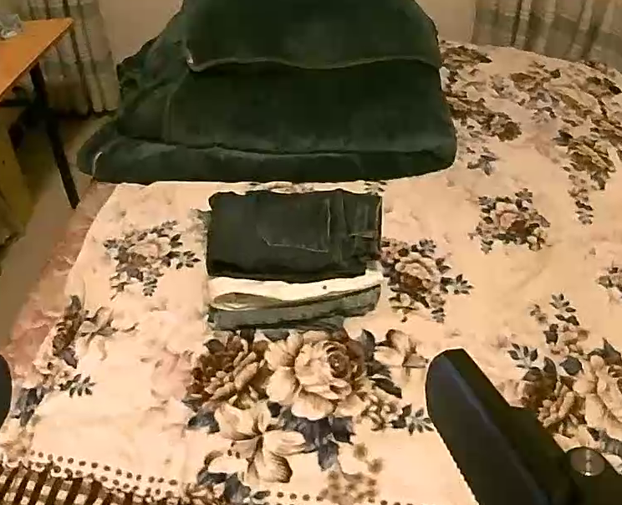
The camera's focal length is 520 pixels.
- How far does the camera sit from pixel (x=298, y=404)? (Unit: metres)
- 0.862 m.
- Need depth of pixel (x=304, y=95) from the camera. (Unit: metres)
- 1.294 m.
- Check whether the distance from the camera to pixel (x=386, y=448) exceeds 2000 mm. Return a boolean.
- False
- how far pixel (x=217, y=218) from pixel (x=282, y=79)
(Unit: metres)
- 0.555 m.
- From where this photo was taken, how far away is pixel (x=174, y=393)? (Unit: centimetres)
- 86.0 cm.
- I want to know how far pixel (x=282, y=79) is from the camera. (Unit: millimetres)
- 1310 mm.
